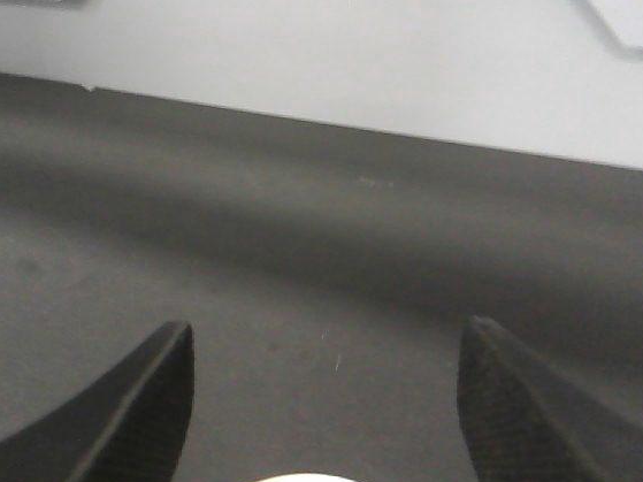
Q1. Work out how far the spot at pixel 638,131 is from the camera's viewpoint.
A1. 59.6 centimetres.

Q2. quick check: the spot at pixel 359,395 or the spot at pixel 113,249 closer to cam?
A2. The spot at pixel 359,395.

Q3. Check whether the spot at pixel 73,411 lies at a greater depth than the spot at pixel 629,301. Answer yes or no.
A3. No.

Q4. distance from camera to the spot at pixel 513,438?
A4. 9.5 centimetres.

Q5. What distance separates the spot at pixel 629,301 from the spot at pixel 113,249?
A5. 38.6 centimetres.

Q6. Find the depth of the spot at pixel 492,457.
A6. 10.4 centimetres.

Q7. Based on this photo, what's the distance between the spot at pixel 513,438 and the spot at pixel 73,411?
A7. 6.8 centimetres.

